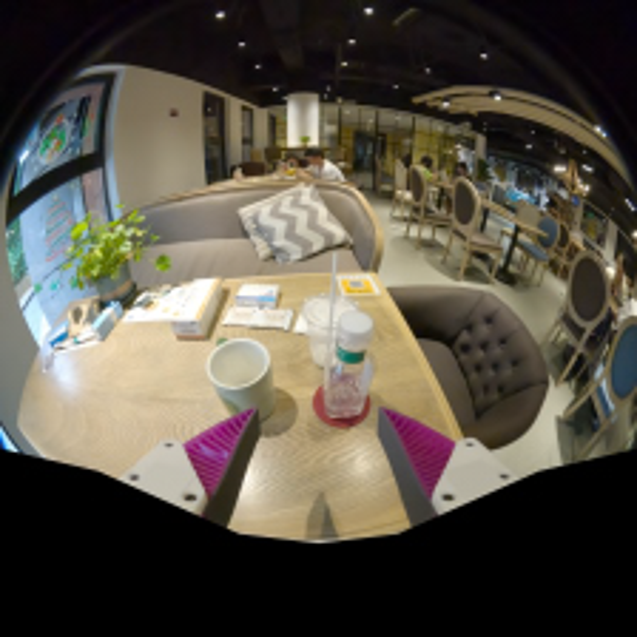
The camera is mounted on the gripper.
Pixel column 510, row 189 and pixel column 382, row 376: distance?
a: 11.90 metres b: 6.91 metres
b
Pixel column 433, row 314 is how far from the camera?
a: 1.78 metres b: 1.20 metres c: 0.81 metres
c
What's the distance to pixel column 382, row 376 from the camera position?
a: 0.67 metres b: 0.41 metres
b
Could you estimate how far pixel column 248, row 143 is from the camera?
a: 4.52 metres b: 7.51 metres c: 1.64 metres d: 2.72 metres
a
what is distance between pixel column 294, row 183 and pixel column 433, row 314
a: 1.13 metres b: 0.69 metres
a
